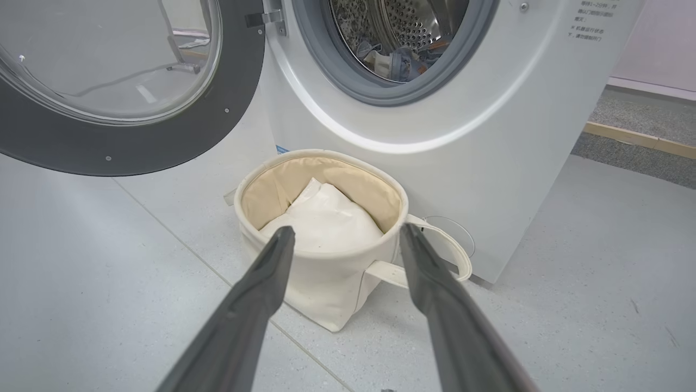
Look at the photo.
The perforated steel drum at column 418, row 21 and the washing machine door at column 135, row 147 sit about sixty-eight centimetres from each other.
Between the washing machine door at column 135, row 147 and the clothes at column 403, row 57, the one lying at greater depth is the clothes.
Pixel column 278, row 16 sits forty-eight centimetres from the camera.
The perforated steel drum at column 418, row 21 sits sixty-six centimetres from the camera.
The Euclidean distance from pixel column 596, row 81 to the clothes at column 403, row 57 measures thirty-three centimetres.
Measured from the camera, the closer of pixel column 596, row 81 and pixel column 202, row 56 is pixel column 596, row 81.
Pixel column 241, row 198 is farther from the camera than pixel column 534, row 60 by nineteen centimetres.
